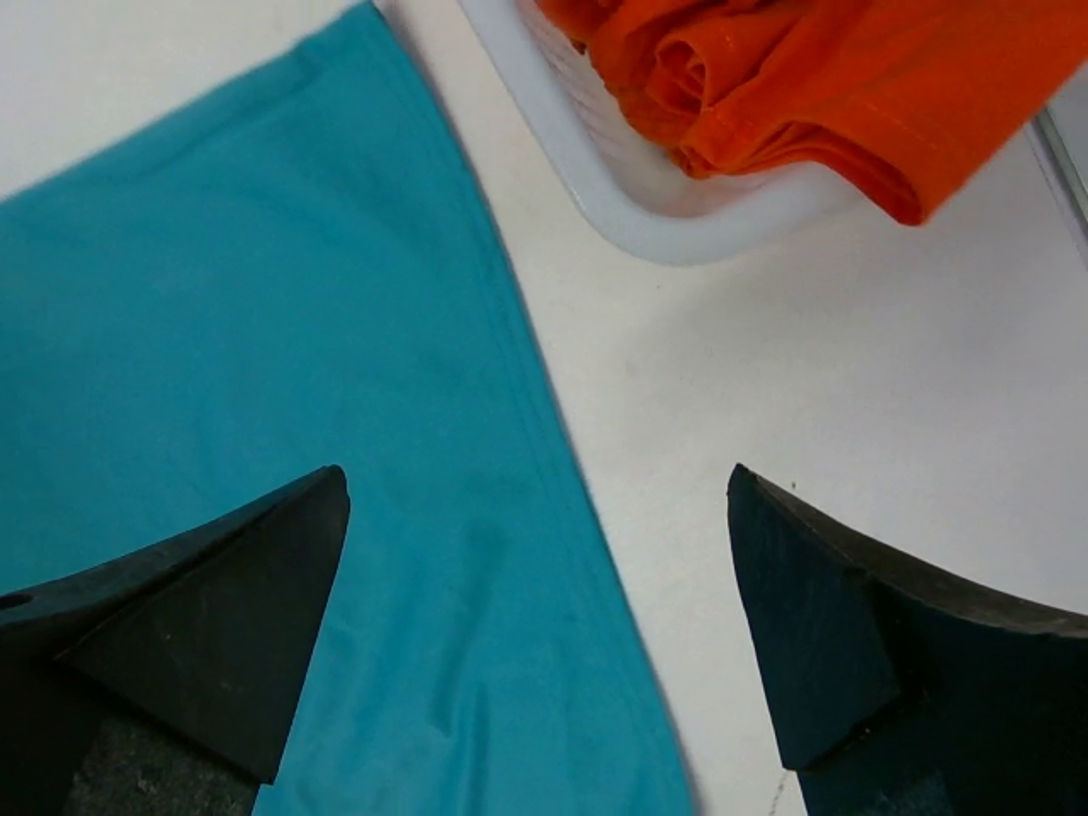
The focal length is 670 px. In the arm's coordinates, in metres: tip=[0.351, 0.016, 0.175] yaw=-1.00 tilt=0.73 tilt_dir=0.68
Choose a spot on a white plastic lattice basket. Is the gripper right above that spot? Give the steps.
White plastic lattice basket: pixel (663, 216)
Spot straight below the gripper: (585, 389)
Gap right in the picture ≈ 0.030 m
Gap up in the picture ≈ 0.066 m
Picture right, in the arm's axes = (cos(yaw), sin(yaw)) = (cos(-1.00), sin(-1.00)) = (0.540, -0.841)
Picture up, in the arm's axes = (-sin(yaw), cos(yaw)) = (0.841, 0.540)
Move = gap right × picture right + gap up × picture up = 0.030 × (0.540, -0.841) + 0.066 × (0.841, 0.540) = (0.072, 0.010) m
New position = tip + move = (0.351, 0.016) + (0.072, 0.010) = (0.423, 0.026) m
Distance to move = √(0.072² + 0.010²) = 0.073 m
Lined up (within 0.02 m)? 0.073 ≥ 0.02, so no
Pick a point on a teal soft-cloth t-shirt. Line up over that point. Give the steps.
Teal soft-cloth t-shirt: pixel (259, 296)
Spot straight below the gripper: (585, 389)
Gap right in the picture ≈ -0.156 m
Gap up in the picture ≈ 0.043 m
Picture right, in the arm's axes = (cos(yaw), sin(yaw)) = (cos(-1.00), sin(-1.00)) = (0.540, -0.841)
Picture up, in the arm's axes = (-sin(yaw), cos(yaw)) = (0.841, 0.540)
Move = gap right × picture right + gap up × picture up = -0.156 × (0.540, -0.841) + 0.043 × (0.841, 0.540) = (-0.048, 0.154) m
New position = tip + move = (0.351, 0.016) + (-0.048, 0.154) = (0.303, 0.170) m
Distance to move = √((-0.048)² + 0.154²) = 0.161 m
Lined up to begin with (within 0.02 m)? 0.161 ≥ 0.02, so no
